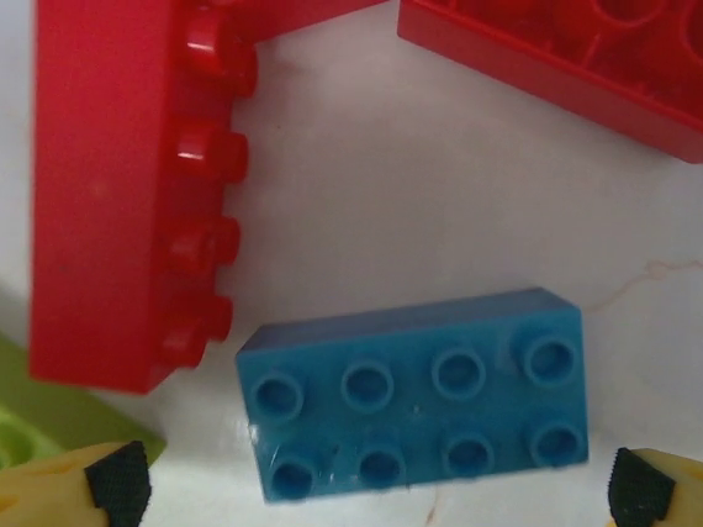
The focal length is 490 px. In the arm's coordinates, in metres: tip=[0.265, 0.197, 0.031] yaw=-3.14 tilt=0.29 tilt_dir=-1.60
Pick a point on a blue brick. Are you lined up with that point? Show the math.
Blue brick: pixel (458, 389)
Where the gripper would land: (379, 469)
Error right in the image ≈ 0.014 m
Error up in the image ≈ 0.018 m
Image right, in the arm's axes = (cos(yaw), sin(yaw)) = (cos(-3.14), sin(-3.14)) = (-1.000, -0.002)
Image up, in the arm's axes = (-sin(yaw), cos(yaw)) = (0.002, -1.000)
Move = error right * image right + error up * image up = 0.014 * (-1.000, -0.002) + 0.018 * (0.002, -1.000) = (-0.014, -0.018) m
New position = tip + move = (0.265, 0.197) + (-0.014, -0.018) = (0.251, 0.179) m
Length of the move = sqrt((-0.014)^2 + (-0.018)^2) = 0.023 m
Lined up (within 0.02 m)? 0.023 >= 0.02, so no
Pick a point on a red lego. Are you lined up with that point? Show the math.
Red lego: pixel (143, 77)
Where the gripper would land: (379, 469)
Error right in the image ≈ -0.034 m
Error up in the image ≈ 0.068 m
Image right, in the arm's axes = (cos(yaw), sin(yaw)) = (cos(-3.14), sin(-3.14)) = (-1.000, -0.002)
Image up, in the arm's axes = (-sin(yaw), cos(yaw)) = (0.002, -1.000)
Move = error right * image right + error up * image up = -0.034 * (-1.000, -0.002) + 0.068 * (0.002, -1.000) = (0.034, -0.068) m
New position = tip + move = (0.265, 0.197) + (0.034, -0.068) = (0.299, 0.129) m
Length of the move = sqrt(0.034^2 + (-0.068)^2) = 0.076 m
Lined up (within 0.02 m)? 0.076 >= 0.02, so no
